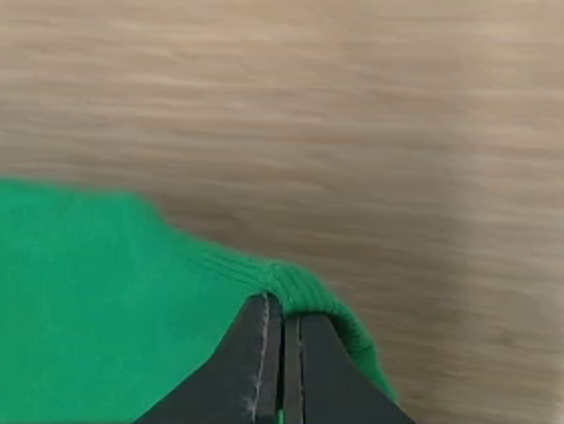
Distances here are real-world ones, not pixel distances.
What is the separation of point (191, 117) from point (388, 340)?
148 millimetres

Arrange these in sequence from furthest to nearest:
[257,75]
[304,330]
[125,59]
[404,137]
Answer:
1. [125,59]
2. [257,75]
3. [404,137]
4. [304,330]

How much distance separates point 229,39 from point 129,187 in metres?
0.091

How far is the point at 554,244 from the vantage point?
0.321 meters

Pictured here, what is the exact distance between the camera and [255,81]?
0.384 metres

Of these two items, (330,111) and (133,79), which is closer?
(330,111)

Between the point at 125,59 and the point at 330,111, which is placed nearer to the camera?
the point at 330,111

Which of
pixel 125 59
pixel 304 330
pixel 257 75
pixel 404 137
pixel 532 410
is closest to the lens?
pixel 304 330

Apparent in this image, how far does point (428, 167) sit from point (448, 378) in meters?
0.091

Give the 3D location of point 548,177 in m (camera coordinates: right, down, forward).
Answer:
(0.111, -0.014, 0.325)

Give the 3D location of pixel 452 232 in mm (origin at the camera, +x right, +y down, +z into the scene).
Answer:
(74, 9, 338)

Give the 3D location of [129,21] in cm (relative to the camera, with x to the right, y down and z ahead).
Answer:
(-8.0, -10.0, 41.8)

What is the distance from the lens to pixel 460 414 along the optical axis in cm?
32.7

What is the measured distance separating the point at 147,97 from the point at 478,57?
16.8 centimetres

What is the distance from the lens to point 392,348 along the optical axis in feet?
1.121

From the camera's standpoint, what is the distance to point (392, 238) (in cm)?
34.8

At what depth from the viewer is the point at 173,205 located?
393 mm

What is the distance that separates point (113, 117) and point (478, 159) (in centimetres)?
19.1

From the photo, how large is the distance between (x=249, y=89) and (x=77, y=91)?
10.3 centimetres

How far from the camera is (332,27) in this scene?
0.372 meters

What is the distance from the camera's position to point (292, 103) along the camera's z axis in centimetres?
37.5

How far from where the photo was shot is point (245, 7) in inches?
15.40
